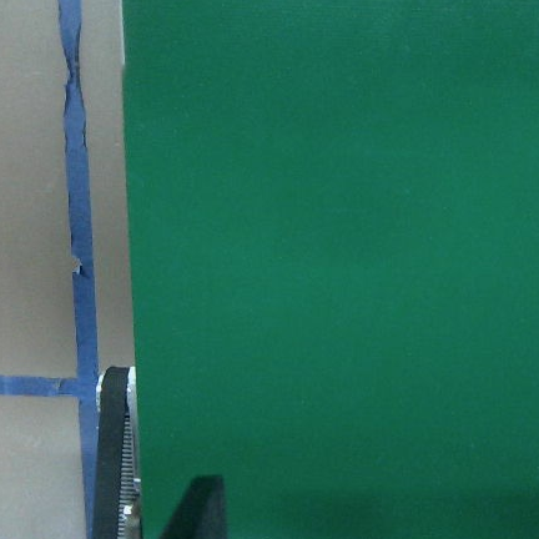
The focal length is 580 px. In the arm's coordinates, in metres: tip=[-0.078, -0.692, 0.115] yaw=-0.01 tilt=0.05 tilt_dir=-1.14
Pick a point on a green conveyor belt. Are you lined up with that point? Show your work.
Green conveyor belt: at (358, 151)
Going straight down, the gripper lands at: (385, 421)
Offset right in the image: about -0.007 m
Offset up in the image: about 0.093 m
Image right, in the arm's axes = (cos(yaw), sin(yaw)) = (cos(-0.01), sin(-0.01)) = (1.000, -0.010)
Image up, in the arm's axes = (-sin(yaw), cos(yaw)) = (0.010, 1.000)
Move = offset right * image right + offset up * image up = -0.007 * (1.000, -0.010) + 0.093 * (0.010, 1.000) = (-0.006, 0.093) m
Target = tip + move = (-0.078, -0.692) + (-0.006, 0.093) = (-0.084, -0.599) m
Length of the move = sqrt((-0.006)^2 + 0.093^2) = 0.093 m
Lined up (within 0.02 m)? 0.093 >= 0.02, so no
